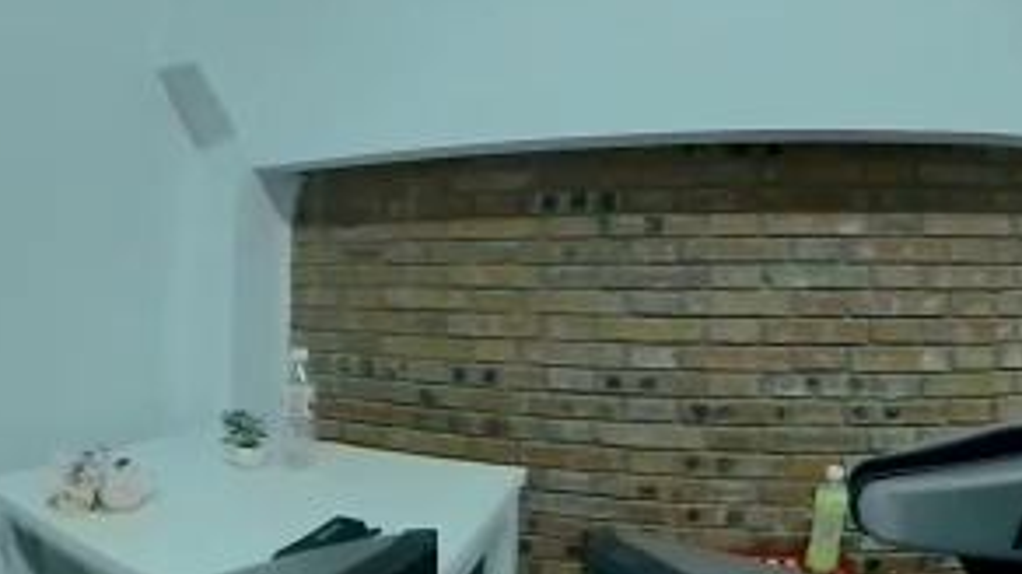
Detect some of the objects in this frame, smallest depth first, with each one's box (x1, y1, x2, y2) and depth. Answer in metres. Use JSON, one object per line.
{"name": "small potted plant", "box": [220, 410, 270, 469], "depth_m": 0.915}
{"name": "clear plastic bottle", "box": [280, 350, 318, 469], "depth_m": 0.923}

